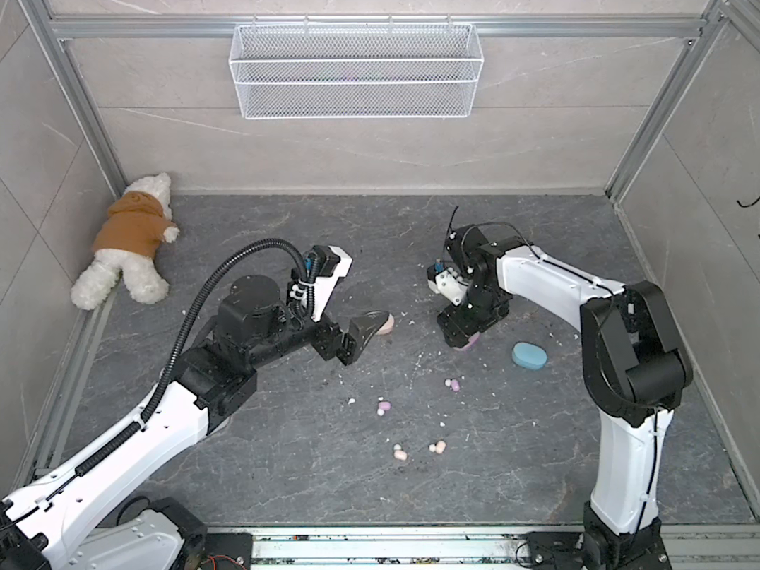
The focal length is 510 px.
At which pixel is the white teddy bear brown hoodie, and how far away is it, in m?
(134, 227), 1.070 m
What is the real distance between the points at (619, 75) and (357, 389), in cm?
80.5
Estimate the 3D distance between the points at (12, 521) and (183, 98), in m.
0.838
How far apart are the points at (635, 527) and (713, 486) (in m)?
0.298
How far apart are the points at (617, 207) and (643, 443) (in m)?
0.841
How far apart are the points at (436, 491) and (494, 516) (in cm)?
9.3
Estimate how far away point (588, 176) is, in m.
1.255
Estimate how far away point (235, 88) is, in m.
0.908
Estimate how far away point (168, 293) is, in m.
1.042
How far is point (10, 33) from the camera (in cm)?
86.6
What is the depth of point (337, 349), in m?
0.676
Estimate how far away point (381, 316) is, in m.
0.691
